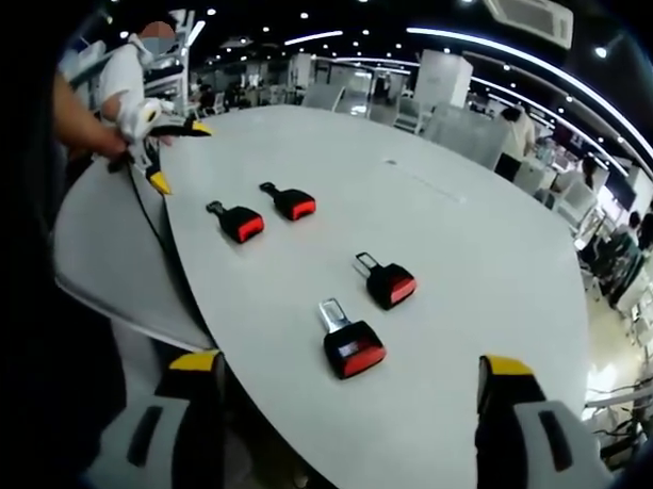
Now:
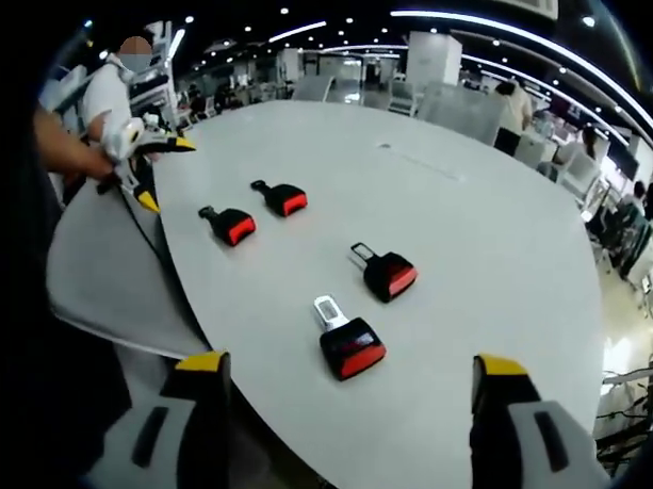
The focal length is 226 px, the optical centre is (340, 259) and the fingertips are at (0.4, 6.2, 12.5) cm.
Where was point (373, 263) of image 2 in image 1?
[376, 272]
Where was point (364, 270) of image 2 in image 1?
[367, 278]
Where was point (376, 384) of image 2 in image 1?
[376, 385]
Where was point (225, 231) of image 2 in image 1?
[234, 228]
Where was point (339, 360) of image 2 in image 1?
[342, 361]
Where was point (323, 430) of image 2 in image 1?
[323, 427]
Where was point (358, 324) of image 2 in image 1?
[361, 327]
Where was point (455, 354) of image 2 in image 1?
[451, 363]
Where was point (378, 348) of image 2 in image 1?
[379, 351]
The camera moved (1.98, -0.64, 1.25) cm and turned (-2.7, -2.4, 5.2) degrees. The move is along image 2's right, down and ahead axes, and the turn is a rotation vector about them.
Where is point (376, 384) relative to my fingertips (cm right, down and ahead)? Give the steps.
Same point in image 1: (376, 385)
Lens distortion: too large to triangulate
Estimated depth ~ 18.6 cm
Right of the camera ~ 3.4 cm
Down from the camera ~ 11.7 cm
From the fingertips = (right, down, depth) - fingertips = (3.4, 11.7, 18.6) - (0.4, 6.2, 12.5) = (3.0, 5.5, 6.1) cm
If I closed now, would that point be between the fingertips? no
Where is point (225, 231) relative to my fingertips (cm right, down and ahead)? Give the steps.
Same point in image 1: (234, 228)
Lens distortion: too large to triangulate
Estimated depth ~ 29.1 cm
Right of the camera ~ -16.4 cm
Down from the camera ~ -3.9 cm
From the fingertips = (right, down, depth) - fingertips = (-16.4, -3.9, 29.1) - (0.4, 6.2, 12.5) = (-16.8, -10.1, 16.6) cm
If I closed now, would that point be between the fingertips? no
